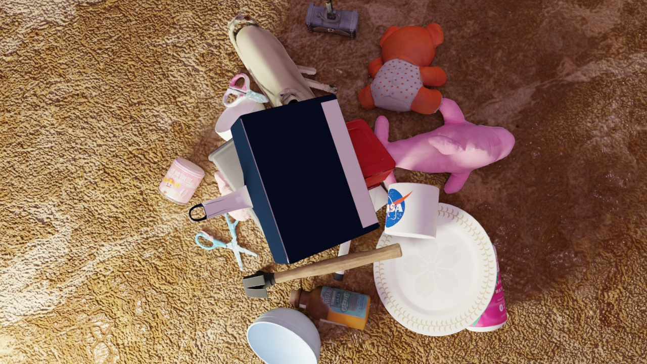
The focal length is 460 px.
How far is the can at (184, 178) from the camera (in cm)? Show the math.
Endpoints: (192, 162), (170, 200)
True size ≈ 8.9 cm
Size in the image = √((192 − 170)² + (200 − 162)²) = 44 px
Depth = focal length × true size / size in the image = 460 × 8.9 / 44 = 93.0 cm
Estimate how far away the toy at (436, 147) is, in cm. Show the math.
Endpoints: (375, 125), (514, 142)
True size ≈ 26.0 cm
Size in the image = √((514 − 375)² + (142 − 125)²) = 140 px
Depth = focal length × true size / size in the image = 460 × 26.0 / 140 = 85.4 cm
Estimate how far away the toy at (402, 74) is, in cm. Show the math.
Endpoints: (404, 26), (404, 111)
True size ≈ 16.0 cm
Size in the image = 111 − 26 = 85 px
Depth = focal length × true size / size in the image = 460 × 16.0 / 85 = 86.6 cm
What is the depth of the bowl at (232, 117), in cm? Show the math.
Endpoints: (221, 137), (261, 103)
True size ≈ 10.4 cm
Size in the image = √((261 − 221)² + (137 − 103)²) = 52 px
Depth = focal length × true size / size in the image = 460 × 10.4 / 52 = 92.0 cm
